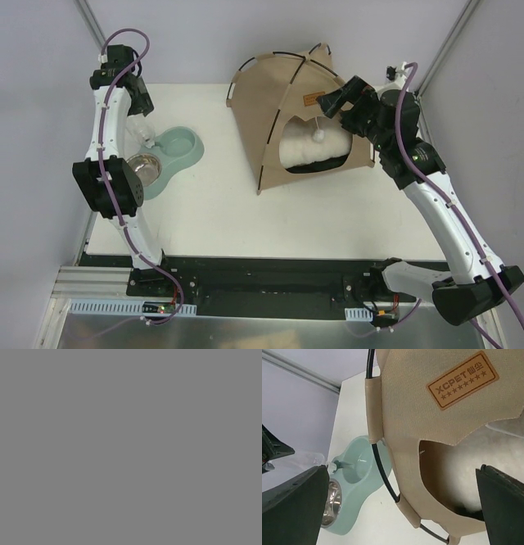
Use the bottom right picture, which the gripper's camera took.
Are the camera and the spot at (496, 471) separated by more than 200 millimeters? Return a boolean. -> False
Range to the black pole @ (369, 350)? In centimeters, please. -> 25.1 centimeters.
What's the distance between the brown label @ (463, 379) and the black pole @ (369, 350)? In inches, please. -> 3.7 inches.
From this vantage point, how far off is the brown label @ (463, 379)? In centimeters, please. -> 24.4 centimeters.
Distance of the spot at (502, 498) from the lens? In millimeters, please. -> 111 millimeters.
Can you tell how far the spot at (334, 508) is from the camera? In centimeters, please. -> 72.3 centimeters.
